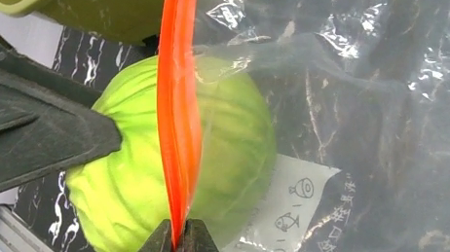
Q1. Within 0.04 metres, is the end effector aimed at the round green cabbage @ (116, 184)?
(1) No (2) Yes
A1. 2

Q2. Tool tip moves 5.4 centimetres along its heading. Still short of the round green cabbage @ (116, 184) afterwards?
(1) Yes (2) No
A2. 2

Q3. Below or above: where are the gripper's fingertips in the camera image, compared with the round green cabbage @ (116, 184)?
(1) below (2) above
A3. 1

